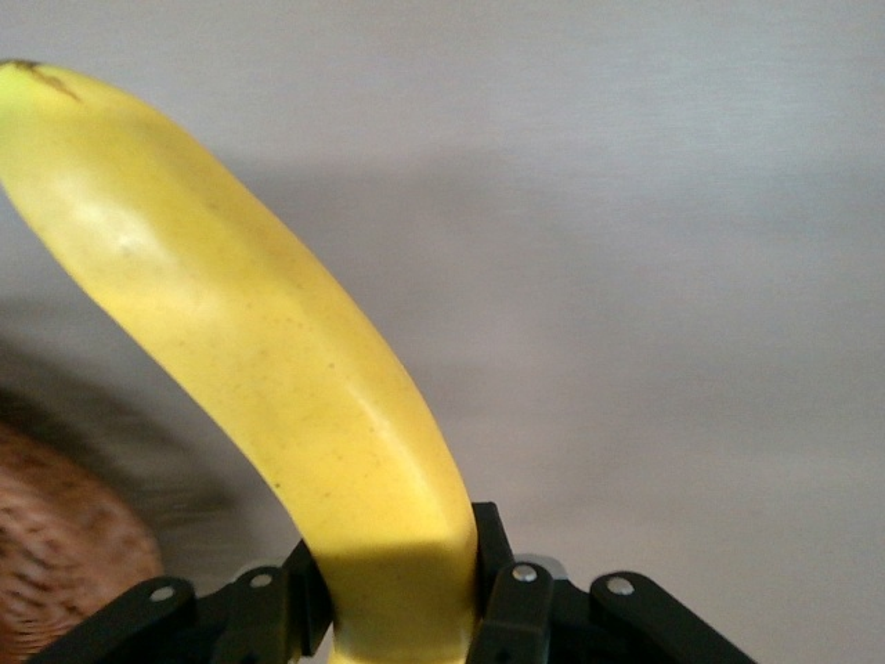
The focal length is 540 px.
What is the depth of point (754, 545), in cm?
30.5
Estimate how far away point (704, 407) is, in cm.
28.0
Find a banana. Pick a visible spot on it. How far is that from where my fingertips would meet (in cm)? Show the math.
Where the fingertips would meet: at (410, 529), depth ≈ 16.4 cm
Banana: at (140, 213), depth ≈ 9.1 cm
Ahead = object depth - fingertip depth = 9.1 - 16.4 = -7.3 cm
Right of the fingertips ≈ -4.2 cm
Down from the fingertips ≈ -8.0 cm
Total distance = sqrt(ahead^2 + right^2 + down^2) = sqrt((-7.3)^2 + (-4.2)^2 + (-8.0)^2) = 11.6 cm
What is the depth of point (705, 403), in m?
0.28
